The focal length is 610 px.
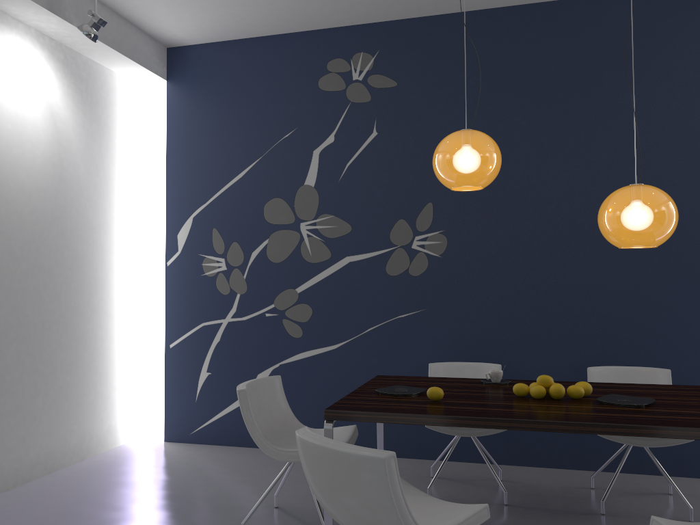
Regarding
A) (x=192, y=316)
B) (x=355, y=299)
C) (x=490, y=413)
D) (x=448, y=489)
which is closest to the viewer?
(x=490, y=413)

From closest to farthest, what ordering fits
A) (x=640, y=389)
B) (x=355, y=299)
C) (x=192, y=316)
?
(x=640, y=389) < (x=355, y=299) < (x=192, y=316)

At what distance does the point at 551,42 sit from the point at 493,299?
1987 millimetres

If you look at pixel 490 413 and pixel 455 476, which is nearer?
pixel 490 413

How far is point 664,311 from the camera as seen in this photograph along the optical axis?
431 cm

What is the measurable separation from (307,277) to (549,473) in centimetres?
235

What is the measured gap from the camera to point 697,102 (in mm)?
4305

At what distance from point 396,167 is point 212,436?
2742 millimetres

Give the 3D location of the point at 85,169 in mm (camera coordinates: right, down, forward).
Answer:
(-2105, -741, 4817)

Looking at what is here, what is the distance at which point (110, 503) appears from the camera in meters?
3.79

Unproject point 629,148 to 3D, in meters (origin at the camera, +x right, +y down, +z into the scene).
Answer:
(2.04, -0.83, 4.41)

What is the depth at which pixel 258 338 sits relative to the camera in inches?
201

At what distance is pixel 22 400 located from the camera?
4.17 m

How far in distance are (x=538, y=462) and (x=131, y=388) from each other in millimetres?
3455

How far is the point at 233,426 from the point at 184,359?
730 millimetres

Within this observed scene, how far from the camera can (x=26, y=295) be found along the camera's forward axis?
4216 millimetres

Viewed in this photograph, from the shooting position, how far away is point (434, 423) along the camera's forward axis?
263 cm

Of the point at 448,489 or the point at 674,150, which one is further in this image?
the point at 674,150

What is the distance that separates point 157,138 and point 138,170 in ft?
1.48

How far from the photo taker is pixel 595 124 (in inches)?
176

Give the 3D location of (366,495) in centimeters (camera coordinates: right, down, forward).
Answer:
(6, 77, 200)

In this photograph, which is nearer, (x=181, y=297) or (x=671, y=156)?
(x=671, y=156)

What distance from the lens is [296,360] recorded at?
16.4ft
